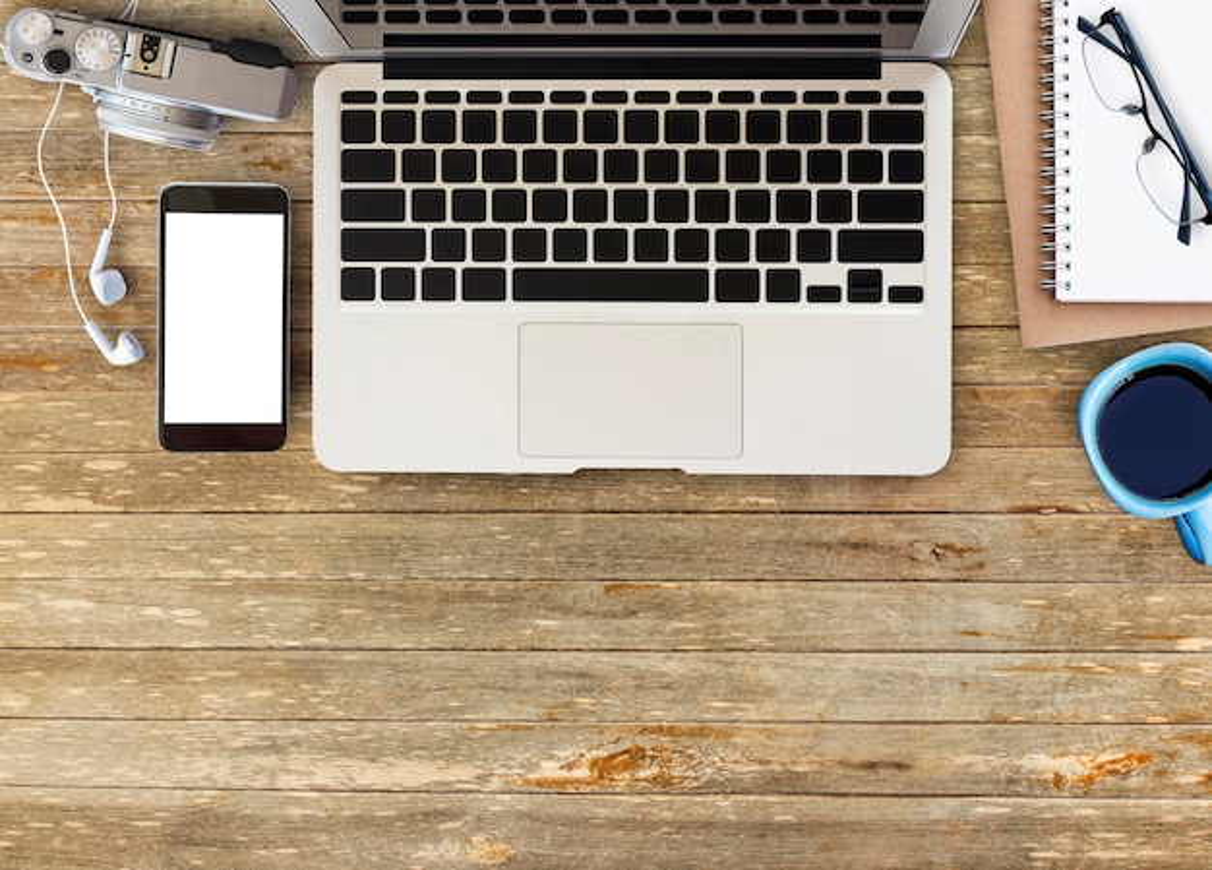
I need the length of the black keyboard key @ column 610, row 285. In inches, please. No need to be exact. Use a full sentence. -> Physically, the black keyboard key @ column 610, row 285 is about 4 inches in length.
I'd like the real length of the smartphone @ column 223, row 316, please. In inches, please. No need to be exact. Use a full sentence. -> The longest side of the smartphone @ column 223, row 316 is approximately 5 inches.
What's the biggest dimension of the laptop keyboard @ column 636, row 194? In inches, please. No need to be exact. Use a full sentence. -> Measured end to end, the laptop keyboard @ column 636, row 194 is approximately 11 inches.
